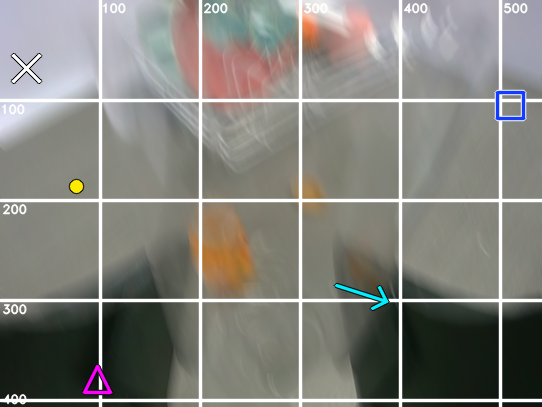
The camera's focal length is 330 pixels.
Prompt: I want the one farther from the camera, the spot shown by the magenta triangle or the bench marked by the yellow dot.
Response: the bench marked by the yellow dot

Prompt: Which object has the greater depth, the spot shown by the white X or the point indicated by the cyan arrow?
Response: the spot shown by the white X

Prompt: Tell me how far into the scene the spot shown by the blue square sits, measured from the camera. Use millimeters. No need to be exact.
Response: 530 mm

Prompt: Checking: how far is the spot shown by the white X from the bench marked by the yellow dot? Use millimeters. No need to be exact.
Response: 217 mm

